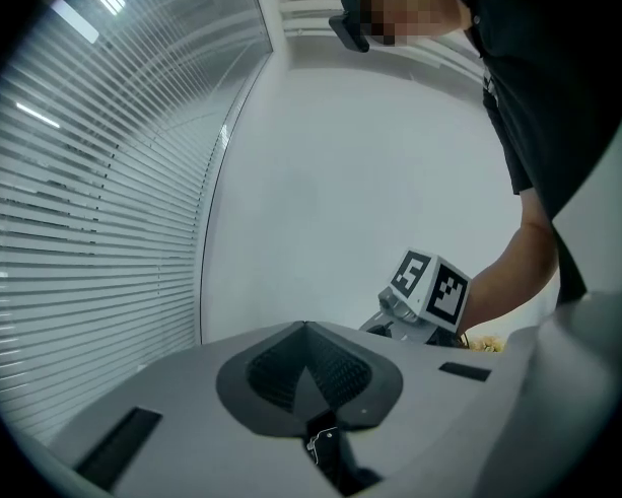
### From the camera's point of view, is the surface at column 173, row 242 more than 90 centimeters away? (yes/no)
no

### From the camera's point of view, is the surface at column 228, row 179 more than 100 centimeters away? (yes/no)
no

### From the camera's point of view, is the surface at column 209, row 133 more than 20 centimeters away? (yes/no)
yes

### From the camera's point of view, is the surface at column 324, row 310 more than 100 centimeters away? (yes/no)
no

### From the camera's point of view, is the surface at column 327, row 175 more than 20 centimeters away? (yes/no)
yes

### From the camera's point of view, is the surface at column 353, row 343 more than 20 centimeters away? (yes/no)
no

